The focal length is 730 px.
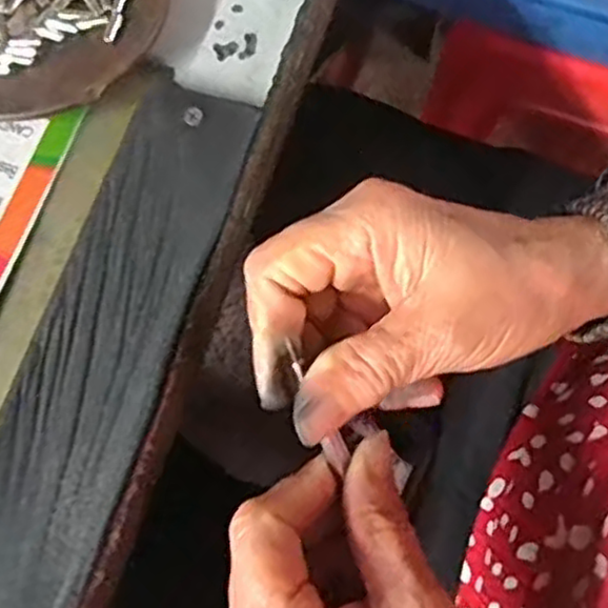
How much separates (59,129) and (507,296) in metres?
0.192

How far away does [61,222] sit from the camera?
295 millimetres

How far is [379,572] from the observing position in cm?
23.0

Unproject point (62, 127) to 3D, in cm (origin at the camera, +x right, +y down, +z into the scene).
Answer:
(-9.7, -7.2, 30.0)

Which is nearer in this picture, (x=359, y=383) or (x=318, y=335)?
(x=359, y=383)

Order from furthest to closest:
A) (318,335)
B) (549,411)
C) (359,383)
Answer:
(549,411)
(318,335)
(359,383)

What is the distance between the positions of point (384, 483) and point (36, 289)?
0.149m

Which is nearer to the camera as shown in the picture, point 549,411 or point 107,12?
point 107,12

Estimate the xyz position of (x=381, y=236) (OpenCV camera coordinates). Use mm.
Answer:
(24, -21, 223)

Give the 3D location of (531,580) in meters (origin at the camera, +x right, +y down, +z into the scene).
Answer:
(0.094, 0.111, 0.307)

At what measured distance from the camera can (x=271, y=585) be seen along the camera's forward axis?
0.216 meters

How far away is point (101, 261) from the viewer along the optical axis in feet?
0.926

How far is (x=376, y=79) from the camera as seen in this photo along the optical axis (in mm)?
961

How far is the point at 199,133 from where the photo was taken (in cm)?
28.7

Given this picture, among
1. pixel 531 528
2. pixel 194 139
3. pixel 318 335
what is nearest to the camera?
pixel 318 335

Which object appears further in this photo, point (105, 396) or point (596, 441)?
point (596, 441)

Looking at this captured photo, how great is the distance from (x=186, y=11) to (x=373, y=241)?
0.155m

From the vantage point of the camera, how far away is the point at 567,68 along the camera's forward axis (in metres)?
0.471

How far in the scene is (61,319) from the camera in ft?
0.917

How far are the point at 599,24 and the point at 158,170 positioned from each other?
0.908 feet

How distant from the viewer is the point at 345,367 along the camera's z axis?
0.222m

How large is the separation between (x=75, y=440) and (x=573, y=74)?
39.0 centimetres
